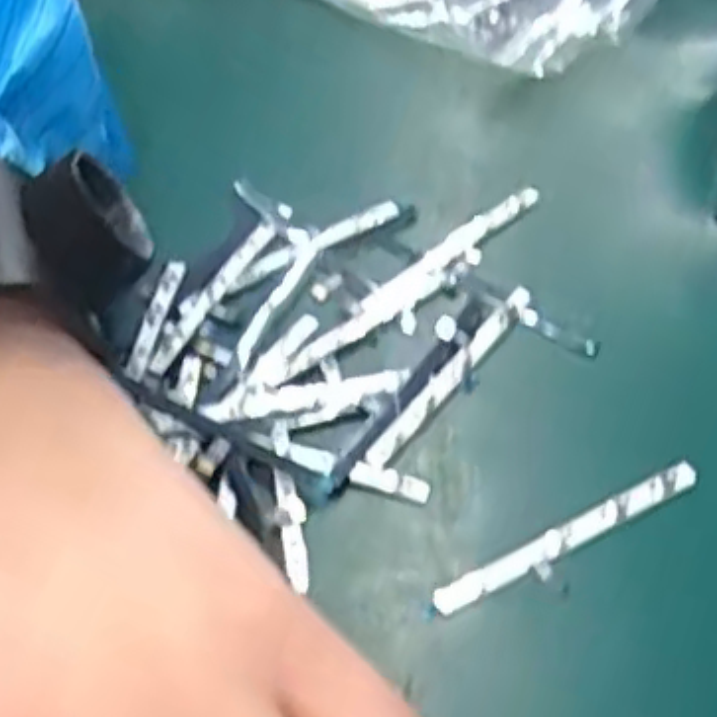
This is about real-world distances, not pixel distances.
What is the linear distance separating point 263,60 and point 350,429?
0.598ft

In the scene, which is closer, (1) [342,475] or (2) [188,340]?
(1) [342,475]

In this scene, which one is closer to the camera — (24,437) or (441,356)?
(24,437)

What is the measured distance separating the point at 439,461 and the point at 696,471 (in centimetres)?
5.1

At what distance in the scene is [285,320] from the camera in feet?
0.850

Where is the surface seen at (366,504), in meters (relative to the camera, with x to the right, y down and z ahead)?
(0.002, 0.029, 0.228)

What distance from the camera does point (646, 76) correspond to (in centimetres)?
32.0

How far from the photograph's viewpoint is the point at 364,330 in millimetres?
258

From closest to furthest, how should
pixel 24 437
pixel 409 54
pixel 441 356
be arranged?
pixel 24 437
pixel 441 356
pixel 409 54

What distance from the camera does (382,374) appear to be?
246 millimetres

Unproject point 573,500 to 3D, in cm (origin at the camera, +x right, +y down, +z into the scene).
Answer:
(4.2, 2.8, 22.5)

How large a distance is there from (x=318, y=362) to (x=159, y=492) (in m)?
0.081

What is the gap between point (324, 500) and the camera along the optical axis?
22.8 cm

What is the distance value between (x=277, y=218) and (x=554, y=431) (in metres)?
0.089

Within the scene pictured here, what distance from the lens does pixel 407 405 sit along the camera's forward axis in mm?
241

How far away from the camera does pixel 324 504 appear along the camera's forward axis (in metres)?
0.228

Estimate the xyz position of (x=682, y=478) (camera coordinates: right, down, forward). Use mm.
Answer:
(64, 24, 228)

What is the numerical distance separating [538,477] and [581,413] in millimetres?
19

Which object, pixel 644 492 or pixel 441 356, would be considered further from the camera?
pixel 441 356

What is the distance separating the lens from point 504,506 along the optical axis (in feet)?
0.740

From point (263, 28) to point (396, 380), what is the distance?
0.557 ft

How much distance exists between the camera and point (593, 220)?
0.919ft

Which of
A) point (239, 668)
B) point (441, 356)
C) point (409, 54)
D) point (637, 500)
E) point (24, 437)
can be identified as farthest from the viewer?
point (409, 54)
